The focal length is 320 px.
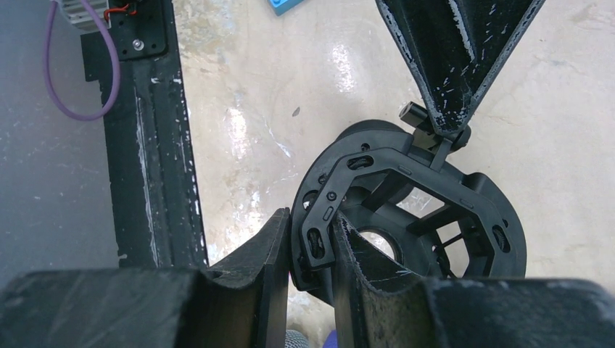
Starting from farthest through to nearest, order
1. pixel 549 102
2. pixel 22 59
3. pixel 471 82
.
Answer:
1. pixel 22 59
2. pixel 549 102
3. pixel 471 82

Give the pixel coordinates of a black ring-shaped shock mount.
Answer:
[428,210]

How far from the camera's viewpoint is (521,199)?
0.374 m

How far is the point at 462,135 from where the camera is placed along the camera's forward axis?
0.514 ft

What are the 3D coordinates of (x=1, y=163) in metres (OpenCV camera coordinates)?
(-0.414, -0.020, 0.414)

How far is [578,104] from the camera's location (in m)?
0.377

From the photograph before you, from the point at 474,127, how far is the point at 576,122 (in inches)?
4.73

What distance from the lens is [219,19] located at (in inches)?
16.38

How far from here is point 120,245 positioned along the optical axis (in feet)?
1.302

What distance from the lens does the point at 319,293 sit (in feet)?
0.451

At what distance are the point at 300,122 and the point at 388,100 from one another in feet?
0.371

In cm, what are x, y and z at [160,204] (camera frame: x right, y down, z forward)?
(-19.5, 3.4, 39.9)

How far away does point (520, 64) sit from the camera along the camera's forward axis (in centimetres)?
38.5

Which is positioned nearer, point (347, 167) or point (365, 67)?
point (347, 167)

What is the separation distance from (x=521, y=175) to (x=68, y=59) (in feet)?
1.979

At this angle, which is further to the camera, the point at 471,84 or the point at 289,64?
the point at 289,64

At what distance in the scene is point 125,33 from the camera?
0.413m

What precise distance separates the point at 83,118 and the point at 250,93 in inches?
8.68
